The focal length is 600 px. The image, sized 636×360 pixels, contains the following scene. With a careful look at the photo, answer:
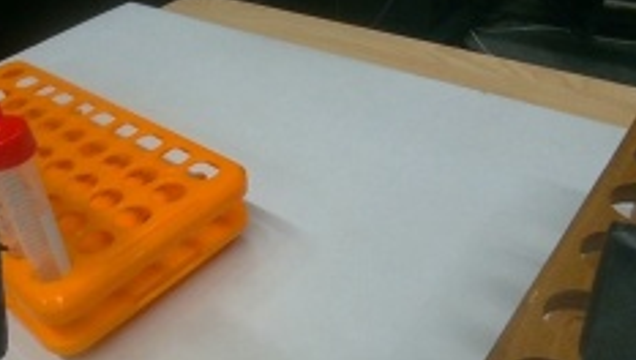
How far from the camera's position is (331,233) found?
0.330 metres

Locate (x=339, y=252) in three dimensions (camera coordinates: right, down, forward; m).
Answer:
(0.010, 0.039, 0.318)

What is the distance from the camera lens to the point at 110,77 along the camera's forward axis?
49.4 cm

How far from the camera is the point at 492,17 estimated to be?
6.785 feet

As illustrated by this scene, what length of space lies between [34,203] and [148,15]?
17.11 inches

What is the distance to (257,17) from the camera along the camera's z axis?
0.630m

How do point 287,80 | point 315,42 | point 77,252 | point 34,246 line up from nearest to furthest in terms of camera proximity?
1. point 34,246
2. point 77,252
3. point 287,80
4. point 315,42

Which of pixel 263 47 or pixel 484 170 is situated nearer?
pixel 484 170

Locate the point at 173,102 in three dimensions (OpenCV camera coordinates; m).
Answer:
(-0.113, -0.061, 0.455)

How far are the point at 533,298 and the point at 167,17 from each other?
1.670 ft

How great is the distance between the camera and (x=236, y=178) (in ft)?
0.959

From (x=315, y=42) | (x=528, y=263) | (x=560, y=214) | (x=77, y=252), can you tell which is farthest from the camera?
(x=315, y=42)

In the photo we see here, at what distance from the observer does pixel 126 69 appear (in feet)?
1.660

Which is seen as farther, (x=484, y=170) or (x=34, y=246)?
(x=484, y=170)

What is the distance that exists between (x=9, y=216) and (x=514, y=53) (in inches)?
71.97

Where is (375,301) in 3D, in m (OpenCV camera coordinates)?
(0.027, 0.059, 0.290)

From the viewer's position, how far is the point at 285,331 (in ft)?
0.906

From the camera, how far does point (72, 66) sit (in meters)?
0.515

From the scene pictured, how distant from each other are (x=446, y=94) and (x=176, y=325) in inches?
10.51

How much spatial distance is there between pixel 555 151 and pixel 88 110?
0.298m

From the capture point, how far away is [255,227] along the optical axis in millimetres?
334

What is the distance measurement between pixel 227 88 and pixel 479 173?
0.204 metres

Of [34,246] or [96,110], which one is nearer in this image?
[34,246]
